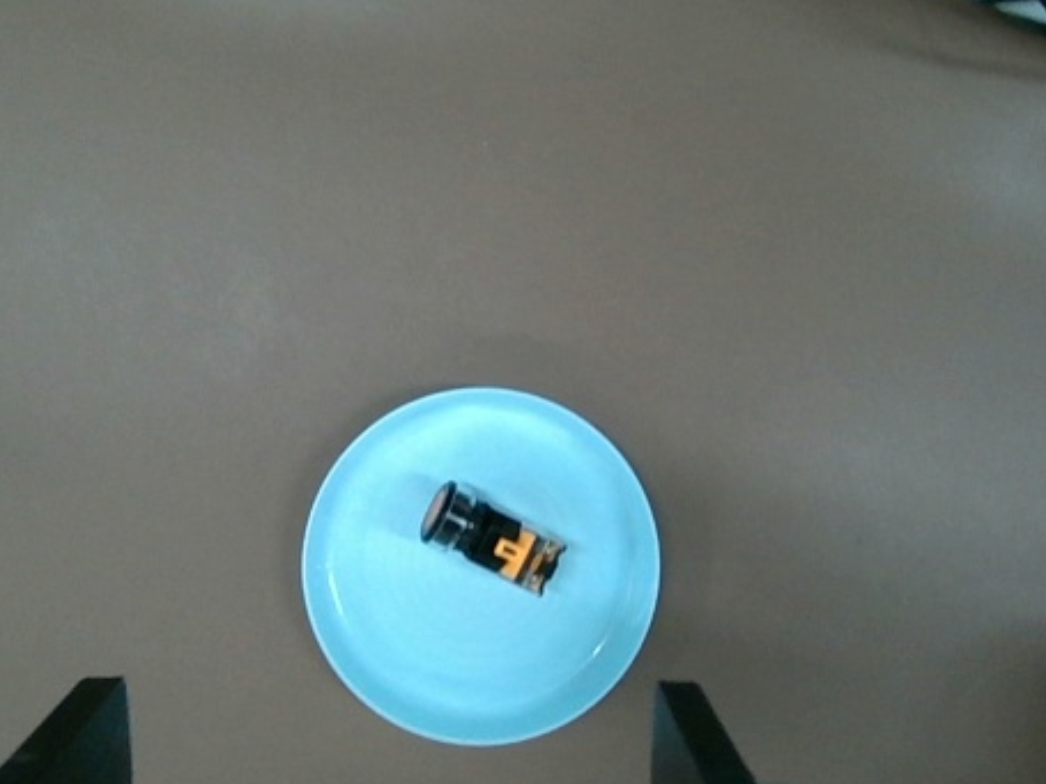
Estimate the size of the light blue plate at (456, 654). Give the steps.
Real span ≈ 18.5 cm
Opposite edges: (481, 389), (481, 743)
Span in pixels = 743 - 389 = 354 px
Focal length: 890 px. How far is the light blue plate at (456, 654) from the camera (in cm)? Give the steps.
Depth = focal length · real span / span in pixels = 890 · 18.5 / 354 = 46.5 cm
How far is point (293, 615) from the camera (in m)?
0.48
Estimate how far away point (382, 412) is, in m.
0.48
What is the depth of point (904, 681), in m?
0.48
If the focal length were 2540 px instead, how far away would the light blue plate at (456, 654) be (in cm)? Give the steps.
Depth = focal length · real span / span in pixels = 2540 · 18.5 / 354 = 132.7 cm
